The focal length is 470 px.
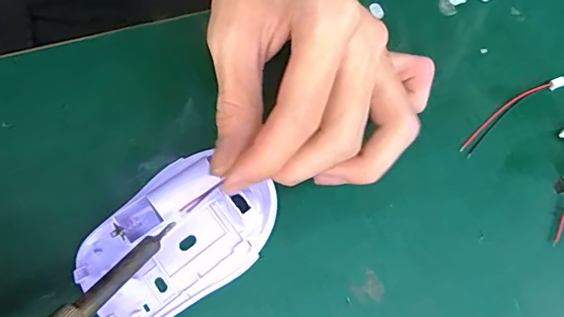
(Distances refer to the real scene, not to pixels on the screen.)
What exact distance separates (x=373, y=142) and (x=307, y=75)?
0.155 feet

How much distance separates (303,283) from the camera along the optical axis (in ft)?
0.72

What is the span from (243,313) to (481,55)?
0.611ft

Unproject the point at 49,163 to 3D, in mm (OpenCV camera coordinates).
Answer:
(-118, 2, 245)

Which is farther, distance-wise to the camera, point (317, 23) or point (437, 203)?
point (437, 203)

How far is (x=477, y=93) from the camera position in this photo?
24.7 cm

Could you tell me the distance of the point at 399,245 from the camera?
0.731 feet

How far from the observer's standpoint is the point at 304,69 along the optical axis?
0.17 m

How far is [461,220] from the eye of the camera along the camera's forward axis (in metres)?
0.23

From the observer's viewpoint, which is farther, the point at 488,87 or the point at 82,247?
the point at 488,87

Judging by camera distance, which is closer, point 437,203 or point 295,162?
point 295,162

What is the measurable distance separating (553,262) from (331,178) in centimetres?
11.7

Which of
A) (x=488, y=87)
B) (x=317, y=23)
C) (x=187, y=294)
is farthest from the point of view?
(x=488, y=87)

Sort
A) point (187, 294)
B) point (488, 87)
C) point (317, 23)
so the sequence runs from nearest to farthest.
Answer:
point (317, 23)
point (187, 294)
point (488, 87)

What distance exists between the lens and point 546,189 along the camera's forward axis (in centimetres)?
22.8

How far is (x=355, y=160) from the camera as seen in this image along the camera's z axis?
0.20 metres

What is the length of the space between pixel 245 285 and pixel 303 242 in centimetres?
3.4

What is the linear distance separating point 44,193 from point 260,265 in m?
0.11

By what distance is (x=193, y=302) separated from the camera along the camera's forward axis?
0.713ft

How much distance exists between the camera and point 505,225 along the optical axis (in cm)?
22.3

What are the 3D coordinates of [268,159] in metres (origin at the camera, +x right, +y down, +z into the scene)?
(-0.005, 0.000, 0.182)

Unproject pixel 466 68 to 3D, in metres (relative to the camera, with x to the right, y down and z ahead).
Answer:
(0.103, -0.050, 0.253)
